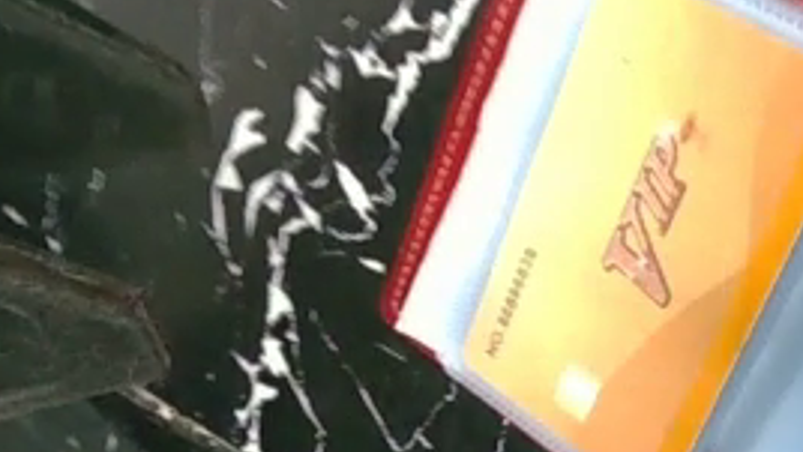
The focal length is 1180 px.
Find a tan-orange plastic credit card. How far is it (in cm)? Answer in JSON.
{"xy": [693, 136], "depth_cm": 20.4}
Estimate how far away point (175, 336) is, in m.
0.30
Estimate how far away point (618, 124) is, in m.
0.21
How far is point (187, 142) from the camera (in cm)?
17.7
